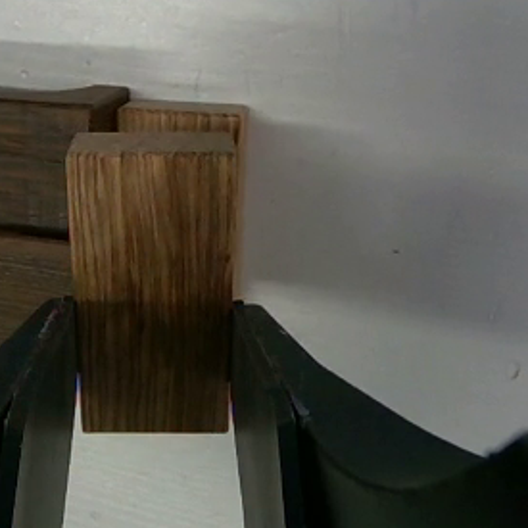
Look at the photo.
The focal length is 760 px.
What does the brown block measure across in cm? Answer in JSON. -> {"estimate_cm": 3.0}
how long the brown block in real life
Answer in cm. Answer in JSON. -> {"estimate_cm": 6.0}
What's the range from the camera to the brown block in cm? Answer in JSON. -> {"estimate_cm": 14.1}
